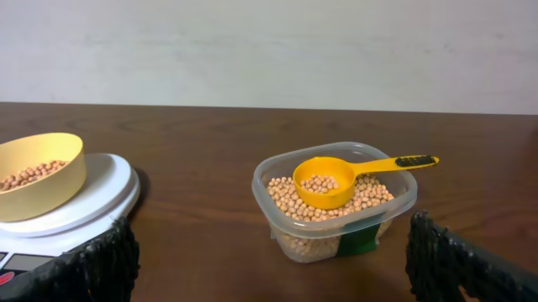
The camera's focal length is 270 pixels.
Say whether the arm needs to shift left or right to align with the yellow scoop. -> right
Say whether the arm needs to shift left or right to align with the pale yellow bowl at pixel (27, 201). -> left
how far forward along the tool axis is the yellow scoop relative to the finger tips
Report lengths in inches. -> approximately 7.8in
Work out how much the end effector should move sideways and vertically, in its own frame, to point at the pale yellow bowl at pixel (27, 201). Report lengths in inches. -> 9.0in left, then 3.2in down
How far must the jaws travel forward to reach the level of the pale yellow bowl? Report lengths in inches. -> approximately 5.5in
